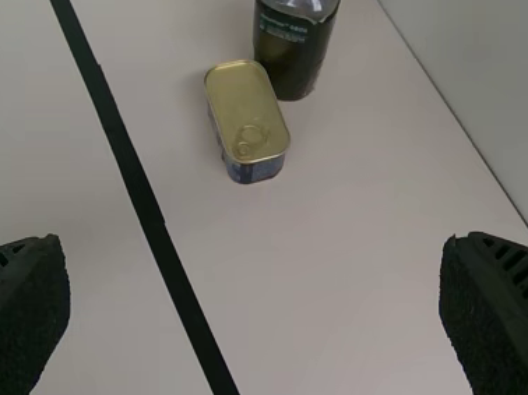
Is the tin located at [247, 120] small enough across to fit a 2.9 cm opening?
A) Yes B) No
B)
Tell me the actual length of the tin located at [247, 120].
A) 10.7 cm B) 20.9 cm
A)
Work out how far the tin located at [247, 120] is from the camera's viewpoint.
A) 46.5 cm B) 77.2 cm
A)
